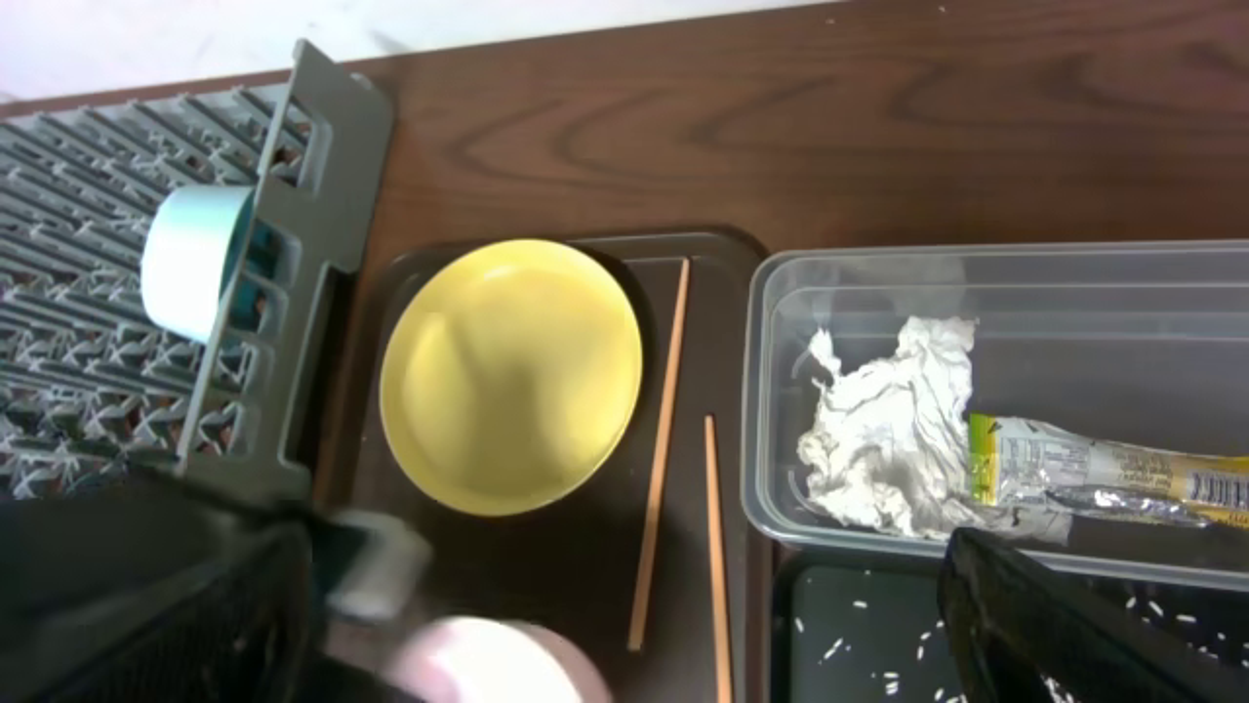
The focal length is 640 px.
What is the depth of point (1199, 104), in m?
0.364
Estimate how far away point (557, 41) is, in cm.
51.2
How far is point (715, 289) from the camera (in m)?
0.409
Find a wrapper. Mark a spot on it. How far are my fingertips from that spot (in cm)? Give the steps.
Where the fingertips would meet: pixel (617, 581), depth ≈ 9.5 cm
Wrapper: pixel (1093, 469), depth ≈ 30.0 cm
Forward = object depth − fingertip depth = 30.0 − 9.5 = 20.5 cm
Right of the fingertips ≈ 22.8 cm
Down from the fingertips ≈ 2.3 cm
Total distance = √(forward² + right² + down²) = √(20.5² + 22.8² + 2.3²) = 30.7 cm
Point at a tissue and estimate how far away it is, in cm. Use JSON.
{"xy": [883, 424], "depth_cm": 33.8}
